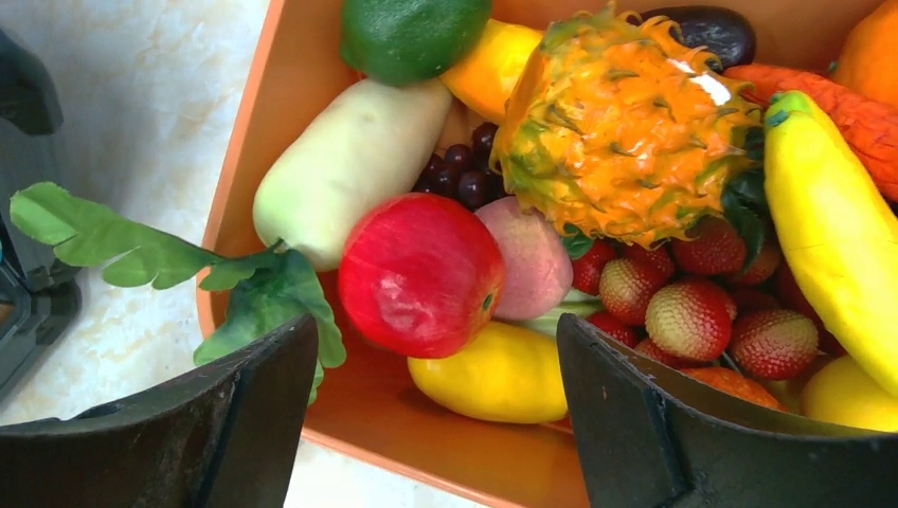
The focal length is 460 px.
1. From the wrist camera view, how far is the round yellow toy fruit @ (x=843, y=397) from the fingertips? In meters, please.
0.176 meters
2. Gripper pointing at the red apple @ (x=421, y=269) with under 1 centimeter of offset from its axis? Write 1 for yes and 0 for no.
0
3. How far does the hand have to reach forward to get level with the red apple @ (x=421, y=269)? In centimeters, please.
4.0 centimeters
